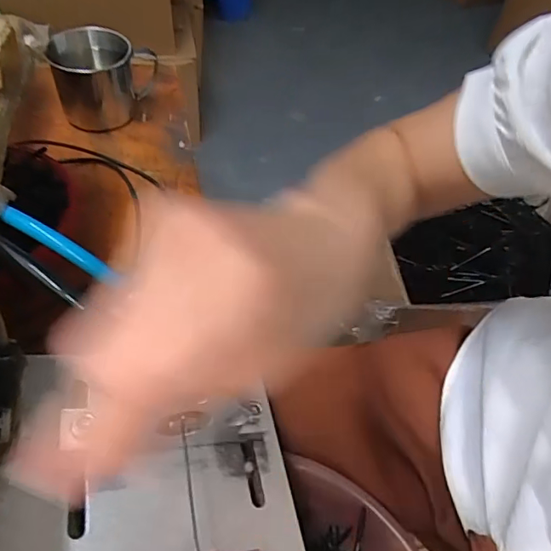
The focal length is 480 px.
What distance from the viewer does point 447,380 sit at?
0.44m

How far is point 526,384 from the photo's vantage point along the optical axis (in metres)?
0.38

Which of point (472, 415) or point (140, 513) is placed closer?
point (140, 513)

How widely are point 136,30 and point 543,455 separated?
135.6 cm

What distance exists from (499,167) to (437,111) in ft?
0.25

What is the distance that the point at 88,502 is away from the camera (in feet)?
0.76

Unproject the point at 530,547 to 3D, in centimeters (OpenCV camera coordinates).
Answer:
(16.7, 17.7, 32.3)

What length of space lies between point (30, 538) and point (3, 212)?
0.14m

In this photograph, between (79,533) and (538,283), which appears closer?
(79,533)

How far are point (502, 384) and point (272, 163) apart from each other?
4.445ft

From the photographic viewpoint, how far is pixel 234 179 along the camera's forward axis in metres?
1.61

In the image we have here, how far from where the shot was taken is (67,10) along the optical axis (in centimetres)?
116.0

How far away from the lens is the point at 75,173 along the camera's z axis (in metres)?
0.42

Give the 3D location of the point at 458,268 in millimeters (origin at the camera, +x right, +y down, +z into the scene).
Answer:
(308, -13, 807)

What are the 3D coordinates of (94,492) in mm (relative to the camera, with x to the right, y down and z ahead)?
(-85, 102, 236)

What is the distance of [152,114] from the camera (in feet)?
1.58

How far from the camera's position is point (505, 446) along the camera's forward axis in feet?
1.20

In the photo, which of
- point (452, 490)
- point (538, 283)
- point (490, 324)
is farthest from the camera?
point (538, 283)

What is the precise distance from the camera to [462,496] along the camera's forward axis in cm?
38.6

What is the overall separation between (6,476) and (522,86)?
12.45 inches

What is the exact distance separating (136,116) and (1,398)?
33.0 cm

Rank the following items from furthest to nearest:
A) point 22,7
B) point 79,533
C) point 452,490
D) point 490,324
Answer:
1. point 22,7
2. point 490,324
3. point 452,490
4. point 79,533

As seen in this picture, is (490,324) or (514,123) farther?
(490,324)
